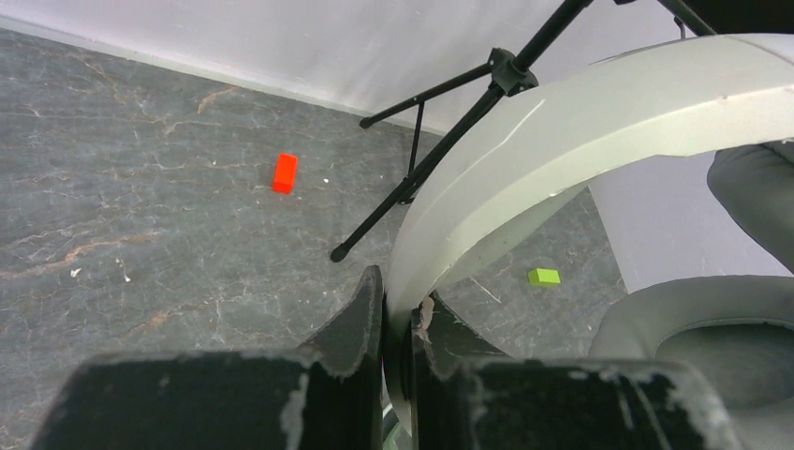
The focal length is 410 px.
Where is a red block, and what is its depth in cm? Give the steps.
Position in the image: (287, 161)
Edges: (281, 192), (288, 155)
Size in the image = √((288 − 281)² + (192 − 155)²) = 38 px
Actual size ≈ 5.6 cm
Distance from the camera = focal length × actual size ÷ size in the image = 410 × 5.6 ÷ 38 = 60.4 cm
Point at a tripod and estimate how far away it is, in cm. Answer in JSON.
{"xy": [506, 66], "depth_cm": 42.9}
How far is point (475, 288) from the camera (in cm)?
65.8
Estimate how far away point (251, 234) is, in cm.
53.1
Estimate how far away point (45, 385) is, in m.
0.377
